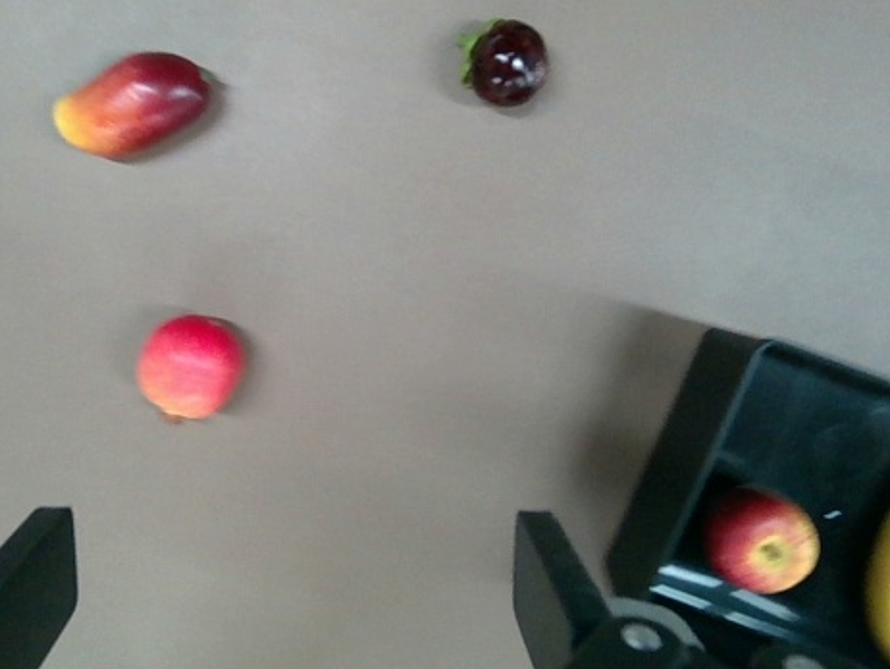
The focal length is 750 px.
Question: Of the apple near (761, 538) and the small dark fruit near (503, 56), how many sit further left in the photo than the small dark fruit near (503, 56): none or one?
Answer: None

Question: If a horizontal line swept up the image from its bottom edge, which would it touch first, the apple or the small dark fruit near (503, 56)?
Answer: The apple

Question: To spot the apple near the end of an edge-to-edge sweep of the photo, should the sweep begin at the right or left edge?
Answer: Left

